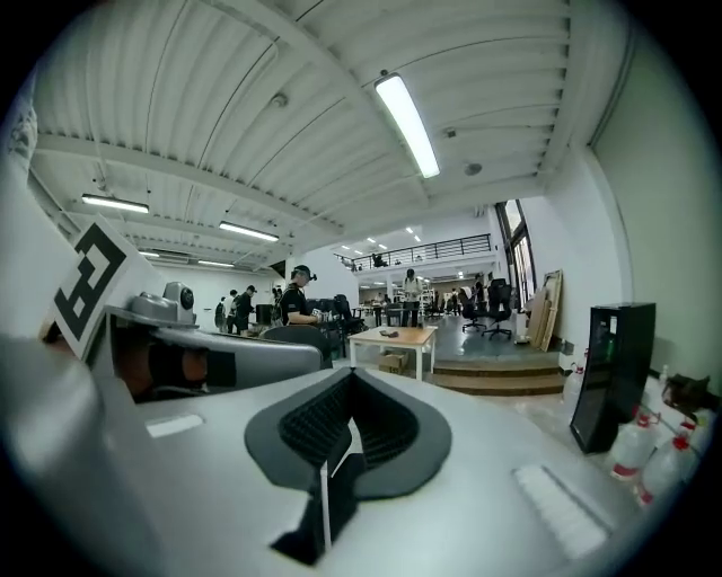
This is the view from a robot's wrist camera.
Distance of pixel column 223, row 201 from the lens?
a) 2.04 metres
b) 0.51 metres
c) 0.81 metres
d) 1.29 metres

a

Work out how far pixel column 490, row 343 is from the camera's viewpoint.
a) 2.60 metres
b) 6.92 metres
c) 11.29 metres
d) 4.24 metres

a

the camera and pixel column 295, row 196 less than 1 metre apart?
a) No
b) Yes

a

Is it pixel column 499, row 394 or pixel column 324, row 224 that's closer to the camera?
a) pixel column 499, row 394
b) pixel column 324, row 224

a

